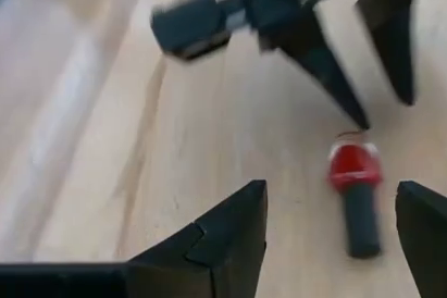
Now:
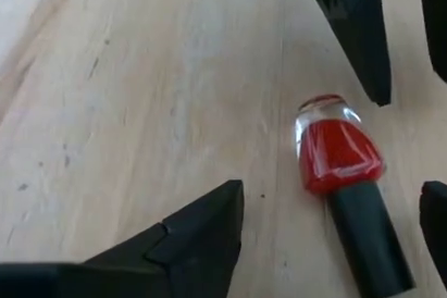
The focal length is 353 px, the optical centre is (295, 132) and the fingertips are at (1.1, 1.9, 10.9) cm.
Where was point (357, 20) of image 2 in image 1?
[335, 79]
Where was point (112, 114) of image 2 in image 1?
[198, 173]
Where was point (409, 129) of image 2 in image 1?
[390, 145]
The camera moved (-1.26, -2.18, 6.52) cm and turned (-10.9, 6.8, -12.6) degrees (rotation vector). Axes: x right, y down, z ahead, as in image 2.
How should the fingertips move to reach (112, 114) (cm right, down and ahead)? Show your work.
In image 1: (198, 173)
Lens distortion: small
With the camera's turn undone = (198, 173) rotated by (10.9, -6.8, 12.6) degrees = (152, 78)
Disparity in x = 152 - 112 = 40 px
Pixels from centre = 152 - 295 = -143 px
Depth = (focal length * move right - pixels from centre * move ahead) / disparity = (353 * (-1.26) - (-143) * 6.52) / 40 = (-444.78 - (-932.36)) / 40 = 487.58 / 40 = 12.2 cm
Right of the camera = (x - centre x) * depth / focal length = (112 - 295) * 12.2 / 353 = -6.3 cm
Down from the camera = (y - centre y) * depth / focal length = (114 - 132) * 12.2 / 353 = -0.6 cm
Offset = (right, down, depth) - fingertips = (-6.3, -0.6, 12.2) - (1.1, 1.9, 10.9) = (-7.4, -2.5, 1.3) cm
Between the fingers? no
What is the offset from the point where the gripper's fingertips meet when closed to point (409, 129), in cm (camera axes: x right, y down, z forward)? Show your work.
In image 1: (390, 145)
Lens distortion: small
With the camera's turn undone = (390, 145) rotated by (10.9, -6.8, 12.6) degrees = (349, 94)
Disparity in x = 349 - 409 = -60 px
Pixels from centre = 349 - 295 = 54 px
Depth = (focal length * move right - pixels from centre * move ahead) / disparity = (353 * (-1.26) - 54 * 6.52) / (-60) = (-444.78 - 352.08) / (-60) = -796.86 / (-60) = 13.3 cm
Right of the camera = (x - centre x) * depth / focal length = (409 - 295) * 13.3 / 353 = 4.3 cm
Down from the camera = (y - centre y) * depth / focal length = (129 - 132) * 13.3 / 353 = -0.1 cm
Offset = (right, down, depth) - fingertips = (4.3, -0.1, 13.3) - (1.1, 1.9, 10.9) = (3.2, -2.0, 2.4) cm
Between the fingers? no
